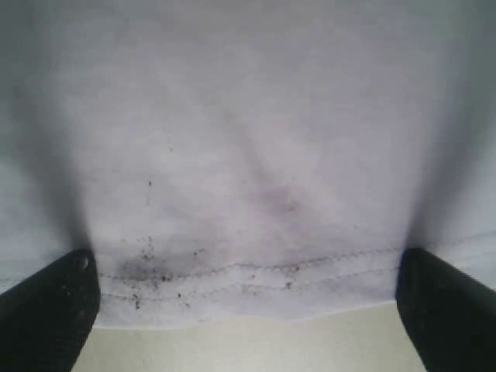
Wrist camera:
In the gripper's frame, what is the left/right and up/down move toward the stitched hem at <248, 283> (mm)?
Correction is 1 mm to the left and 4 mm down.
